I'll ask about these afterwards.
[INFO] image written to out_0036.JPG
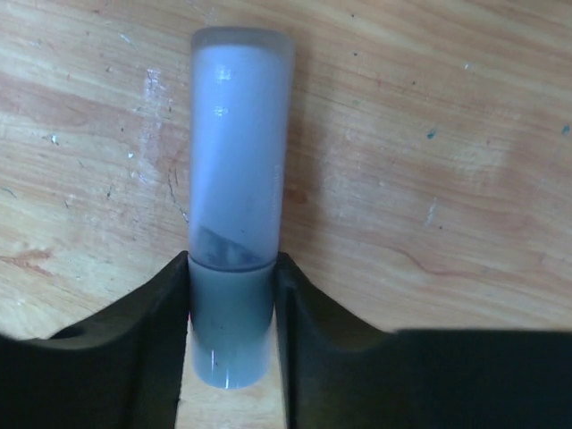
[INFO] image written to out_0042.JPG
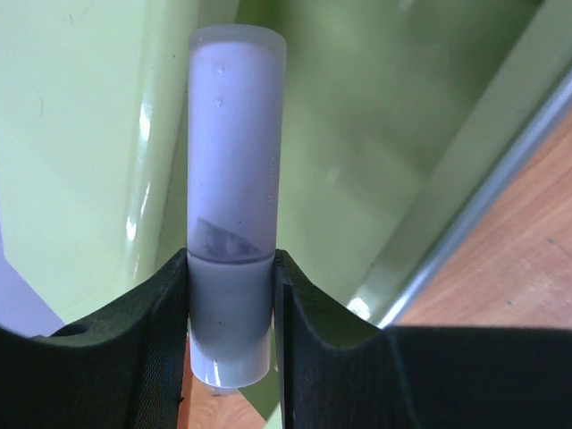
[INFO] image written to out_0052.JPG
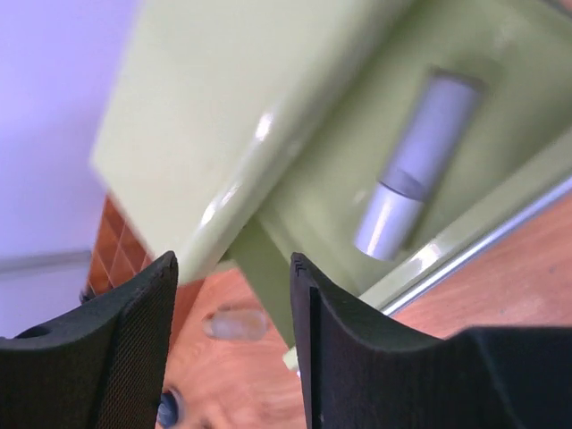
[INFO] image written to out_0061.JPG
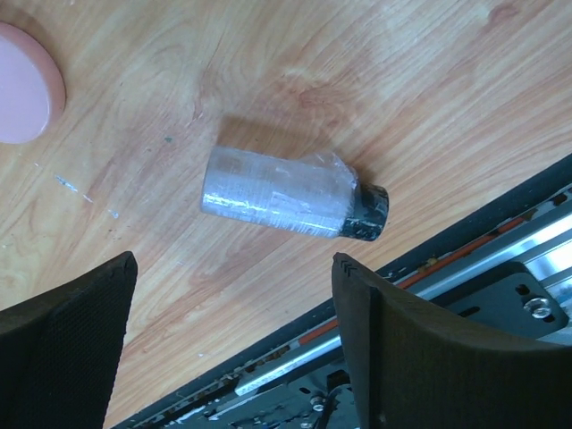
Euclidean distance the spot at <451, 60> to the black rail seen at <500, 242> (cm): 13
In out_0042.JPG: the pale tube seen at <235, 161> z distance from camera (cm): 12
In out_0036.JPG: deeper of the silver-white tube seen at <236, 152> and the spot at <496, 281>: spot at <496, 281>
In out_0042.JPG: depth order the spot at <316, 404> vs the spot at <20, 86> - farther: spot at <20, 86>
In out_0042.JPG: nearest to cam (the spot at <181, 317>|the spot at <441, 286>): spot at <181, 317>
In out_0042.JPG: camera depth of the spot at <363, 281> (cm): 15
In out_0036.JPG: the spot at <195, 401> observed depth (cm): 17
